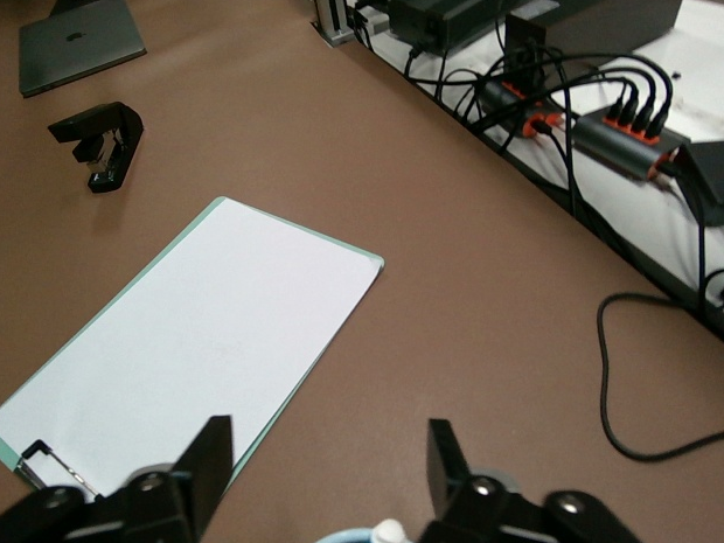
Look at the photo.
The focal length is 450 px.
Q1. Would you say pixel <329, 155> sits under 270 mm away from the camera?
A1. no

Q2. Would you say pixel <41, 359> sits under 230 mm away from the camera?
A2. no

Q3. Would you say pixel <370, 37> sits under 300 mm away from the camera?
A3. no

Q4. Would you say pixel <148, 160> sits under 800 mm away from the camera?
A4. yes

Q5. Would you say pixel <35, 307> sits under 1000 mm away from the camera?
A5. yes

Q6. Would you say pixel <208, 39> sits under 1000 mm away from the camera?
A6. yes

